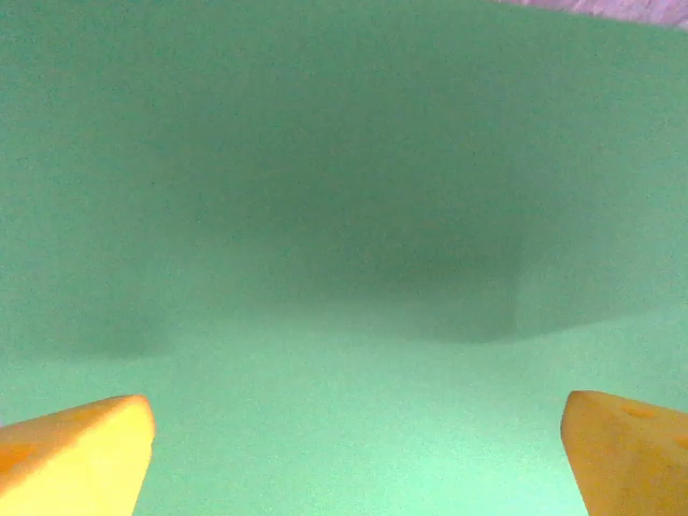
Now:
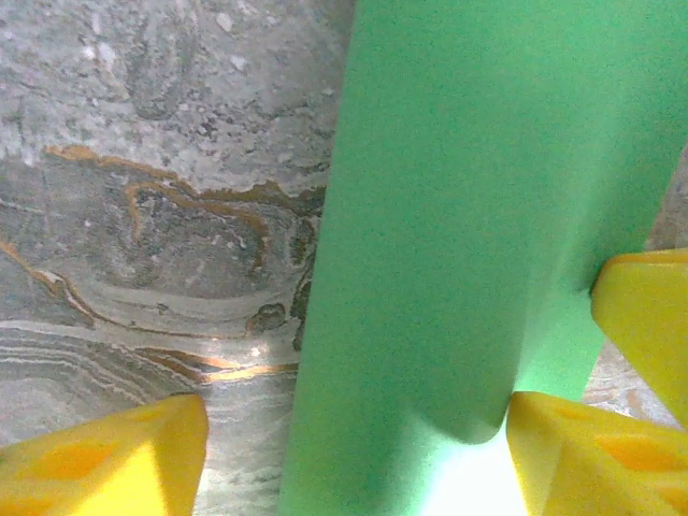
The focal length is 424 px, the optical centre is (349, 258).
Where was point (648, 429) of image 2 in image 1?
on the gripper
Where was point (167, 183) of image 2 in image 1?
out of view
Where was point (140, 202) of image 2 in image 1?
out of view
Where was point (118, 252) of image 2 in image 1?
out of view
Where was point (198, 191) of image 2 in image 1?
out of view
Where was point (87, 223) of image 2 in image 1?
out of view
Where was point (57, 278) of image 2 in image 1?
out of view
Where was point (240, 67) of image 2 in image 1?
out of view
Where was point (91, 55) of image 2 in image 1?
out of view
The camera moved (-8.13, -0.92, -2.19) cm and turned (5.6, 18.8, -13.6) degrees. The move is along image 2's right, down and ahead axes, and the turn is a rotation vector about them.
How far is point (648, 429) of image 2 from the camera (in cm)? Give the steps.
Match in image 1: it moves with the camera, so can't triangulate
Depth by eye ≈ 7.0 cm
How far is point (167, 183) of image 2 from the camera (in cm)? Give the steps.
Match in image 1: out of view, so can't triangulate
Depth by eye ≈ 8.1 cm
